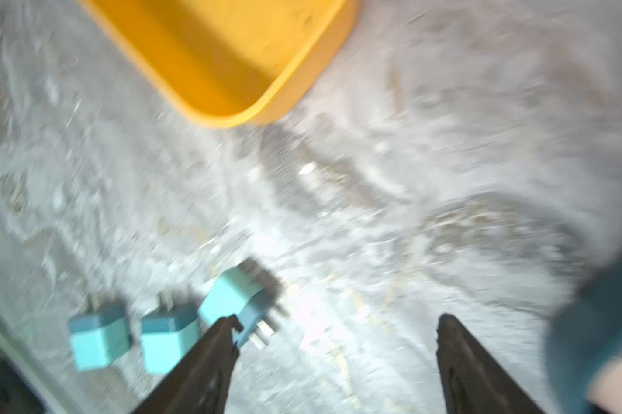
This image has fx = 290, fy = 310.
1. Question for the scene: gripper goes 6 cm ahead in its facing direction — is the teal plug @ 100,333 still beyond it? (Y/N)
Y.
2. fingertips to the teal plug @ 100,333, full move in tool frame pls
Left: 22.0 cm, then down: 15.6 cm, then forward: 11.1 cm.
